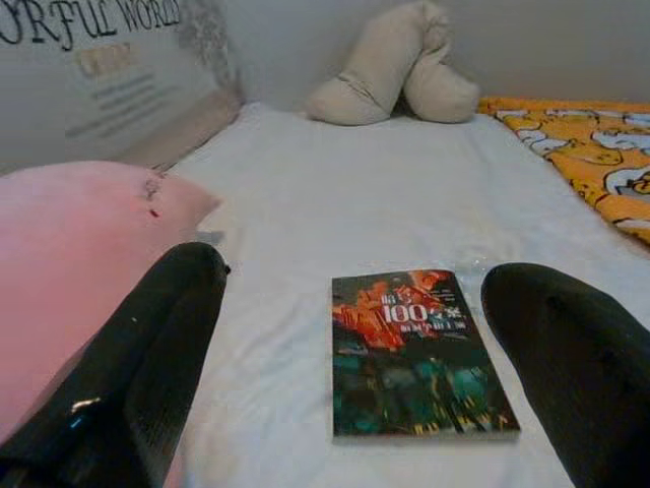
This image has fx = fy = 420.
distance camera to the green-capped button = No green-capped button visible.
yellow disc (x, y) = Yellow disc not found.
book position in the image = (x=414, y=352)
